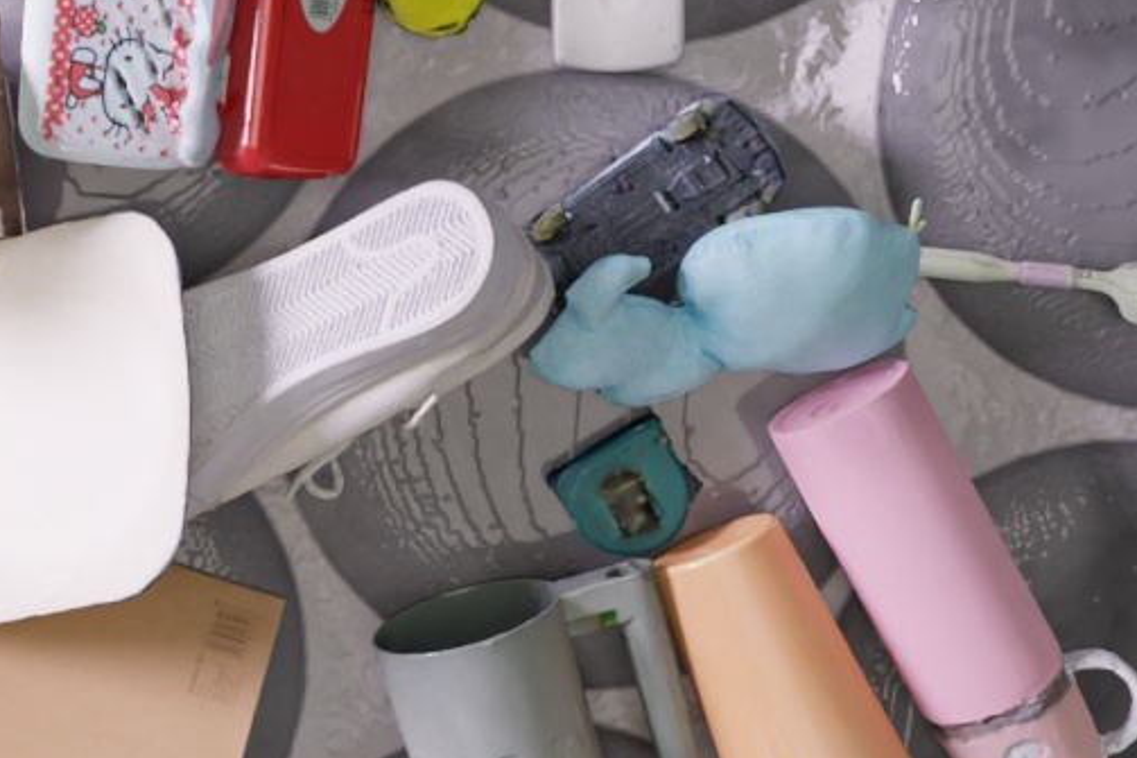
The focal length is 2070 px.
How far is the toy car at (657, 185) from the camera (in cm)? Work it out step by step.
Endpoints: (556, 289), (765, 134)
Actual span ≈ 11.1 cm
Span in the image = √((765 - 556)² + (289 - 134)²) = 260 px
Depth = focal length × actual span / span in the image = 2070 × 11.1 / 260 = 88.4 cm
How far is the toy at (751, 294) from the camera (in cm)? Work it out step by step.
Endpoints: (536, 344), (921, 274)
Actual span ≈ 16.3 cm
Span in the image = √((921 - 536)² + (344 - 274)²) = 391 px
Depth = focal length × actual span / span in the image = 2070 × 16.3 / 391 = 86.3 cm
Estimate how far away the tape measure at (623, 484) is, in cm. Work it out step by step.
Endpoints: (596, 436), (665, 550)
Actual span ≈ 5.8 cm
Span in the image = √((665 - 596)² + (550 - 436)²) = 133 px
Depth = focal length × actual span / span in the image = 2070 × 5.8 / 133 = 90.3 cm
